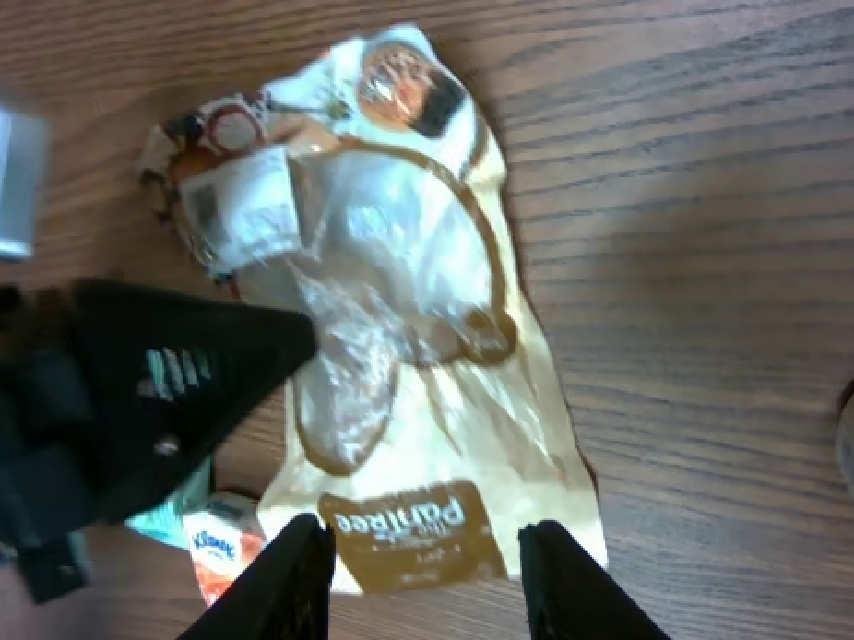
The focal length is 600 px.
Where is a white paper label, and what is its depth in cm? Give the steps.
Pixel: (237, 196)
Endpoints: (229, 163), (260, 260)
Size in pixels = √((260 - 229)² + (260 - 163)²) = 102 px
Real size ≈ 3.8 cm
Depth = focal length × real size / size in pixels = 600 × 3.8 / 102 = 22.4 cm
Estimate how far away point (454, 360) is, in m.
0.23
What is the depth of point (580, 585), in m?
0.07
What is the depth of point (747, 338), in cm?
20.4
